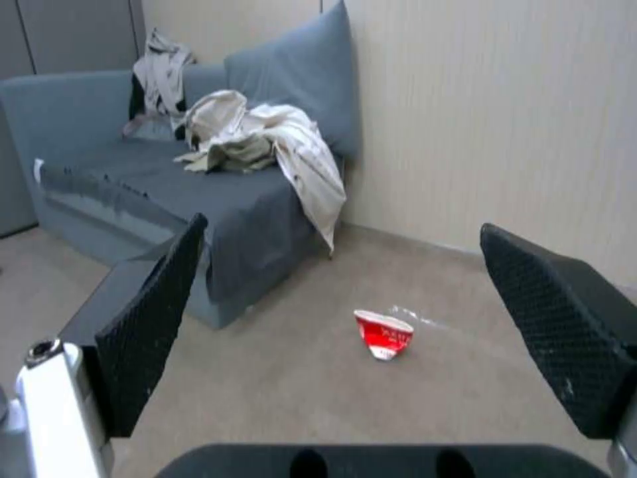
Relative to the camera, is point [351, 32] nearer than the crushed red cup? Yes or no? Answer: No
